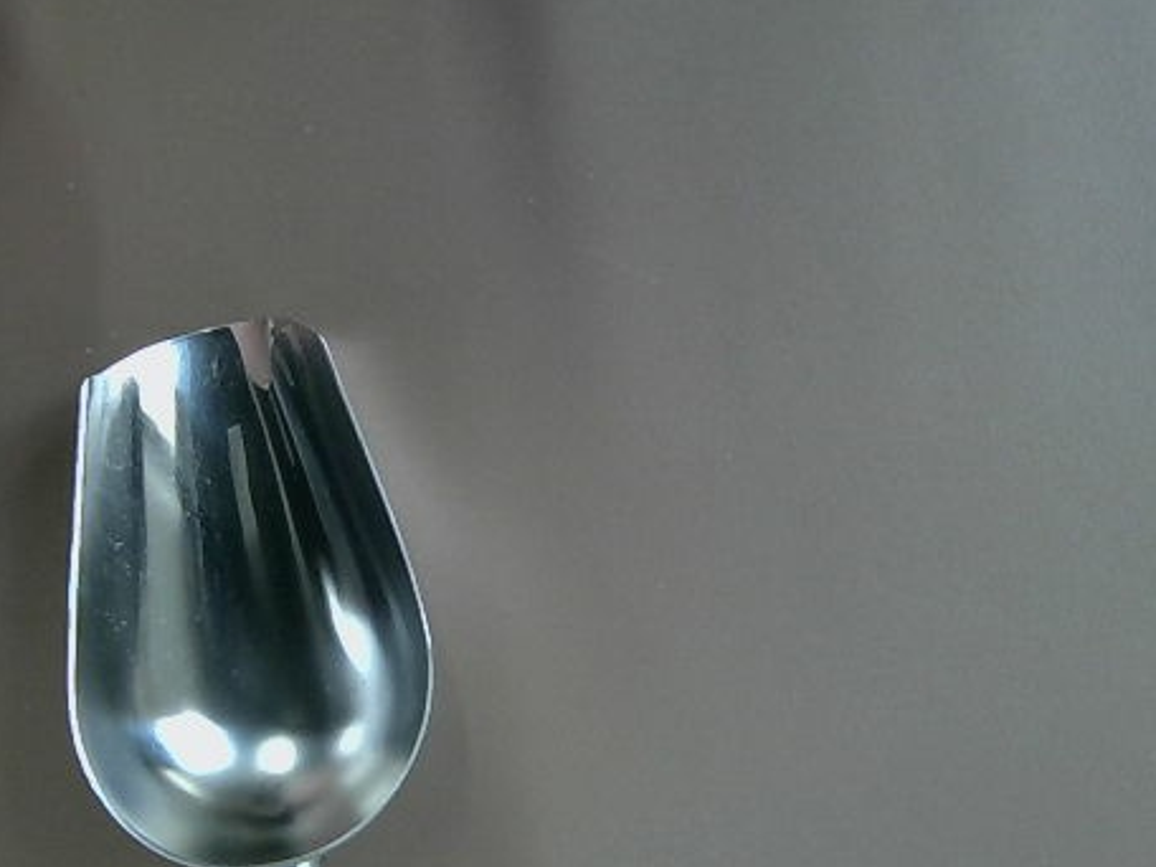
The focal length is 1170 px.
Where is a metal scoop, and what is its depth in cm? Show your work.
Pixel: (249, 655)
Endpoints: (74, 737), (419, 737)
Apparent size = 419 - 74 = 345 px
Physical size ~ 9.1 cm
Distance = focal length * physical size / apparent size = 1170 * 9.1 / 345 = 30.9 cm
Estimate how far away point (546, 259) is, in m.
0.323
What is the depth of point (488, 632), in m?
0.332
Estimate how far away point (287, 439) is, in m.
0.314
